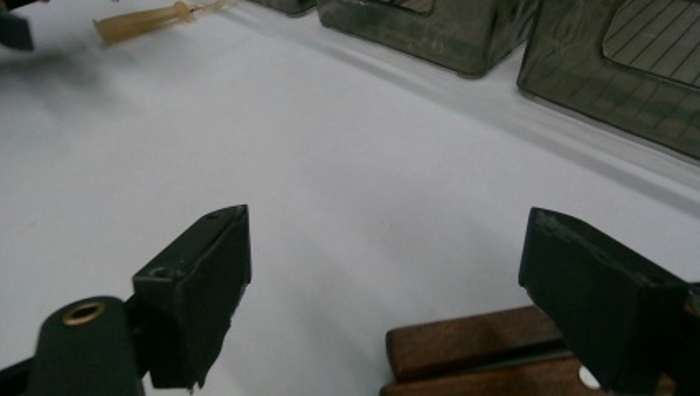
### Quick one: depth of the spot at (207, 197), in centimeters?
Approx. 18 centimeters.

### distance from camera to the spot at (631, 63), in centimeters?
Approx. 15 centimeters.

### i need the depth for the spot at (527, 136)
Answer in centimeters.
Approx. 18 centimeters.

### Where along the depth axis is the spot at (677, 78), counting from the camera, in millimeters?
Approx. 145 millimeters.

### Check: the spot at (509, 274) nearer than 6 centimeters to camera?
No.

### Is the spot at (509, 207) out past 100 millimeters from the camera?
Yes.

